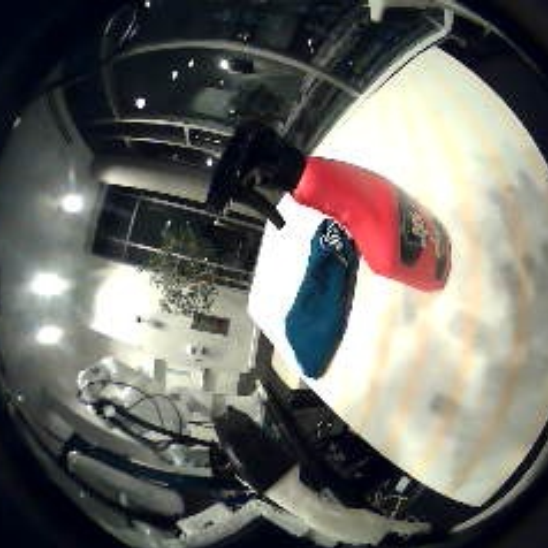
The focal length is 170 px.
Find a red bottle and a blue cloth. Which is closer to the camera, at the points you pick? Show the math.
Red bottle: at (381, 222), depth ≈ 13.7 cm
Blue cloth: at (321, 314), depth ≈ 34.8 cm
Comparison: 13.7 < 34.8
Closer: red bottle
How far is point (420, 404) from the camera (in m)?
0.162
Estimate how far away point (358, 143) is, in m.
0.479
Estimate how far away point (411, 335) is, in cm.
21.6
